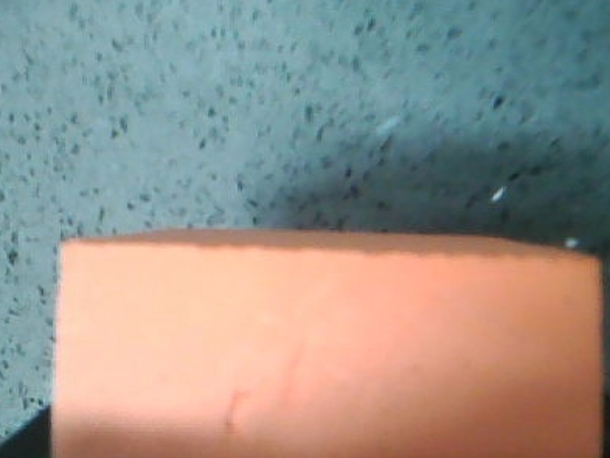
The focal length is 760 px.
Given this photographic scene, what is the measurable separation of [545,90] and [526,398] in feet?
0.338

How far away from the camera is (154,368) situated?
8.0 cm

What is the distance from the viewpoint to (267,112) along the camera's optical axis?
17.4 cm

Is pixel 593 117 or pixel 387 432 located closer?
pixel 387 432

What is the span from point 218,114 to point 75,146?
36 mm

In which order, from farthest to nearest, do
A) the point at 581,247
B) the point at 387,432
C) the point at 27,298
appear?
the point at 27,298 > the point at 581,247 > the point at 387,432

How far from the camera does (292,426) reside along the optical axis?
77mm

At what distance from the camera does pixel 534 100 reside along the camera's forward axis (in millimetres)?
163

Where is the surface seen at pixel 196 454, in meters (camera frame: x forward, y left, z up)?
(0.082, 0.011, -0.024)

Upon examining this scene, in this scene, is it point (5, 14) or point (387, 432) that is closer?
point (387, 432)

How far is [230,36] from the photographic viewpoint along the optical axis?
0.581ft

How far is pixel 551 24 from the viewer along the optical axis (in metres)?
0.163

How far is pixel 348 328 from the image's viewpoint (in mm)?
77

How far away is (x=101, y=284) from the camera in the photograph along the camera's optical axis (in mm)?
81

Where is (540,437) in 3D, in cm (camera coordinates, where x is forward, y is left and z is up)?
(7.6, -2.3, -2.0)

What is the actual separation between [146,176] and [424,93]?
0.219 feet

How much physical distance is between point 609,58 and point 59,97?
0.413 ft

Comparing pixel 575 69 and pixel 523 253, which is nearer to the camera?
pixel 523 253

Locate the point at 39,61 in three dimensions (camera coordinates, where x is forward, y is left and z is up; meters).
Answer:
(0.185, 0.064, 0.041)

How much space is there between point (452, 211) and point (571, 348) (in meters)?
0.091

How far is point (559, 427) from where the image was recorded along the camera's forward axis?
0.076 metres

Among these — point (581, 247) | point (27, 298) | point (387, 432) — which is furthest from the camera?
point (27, 298)
